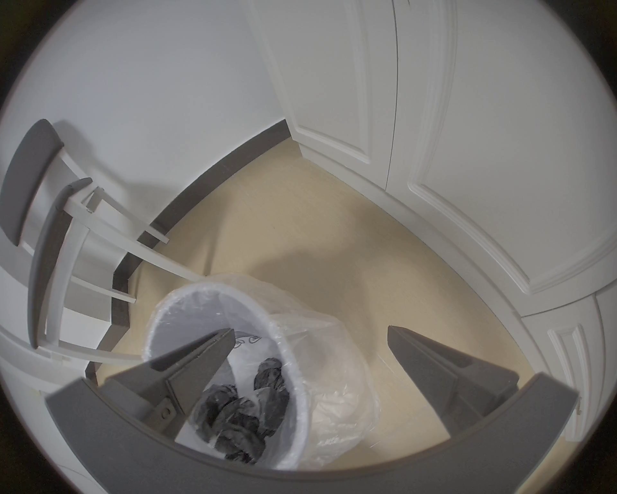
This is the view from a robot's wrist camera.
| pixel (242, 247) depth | 19 in |
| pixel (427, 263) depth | 13 in |
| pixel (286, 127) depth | 27 in |
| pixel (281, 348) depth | 5 in |
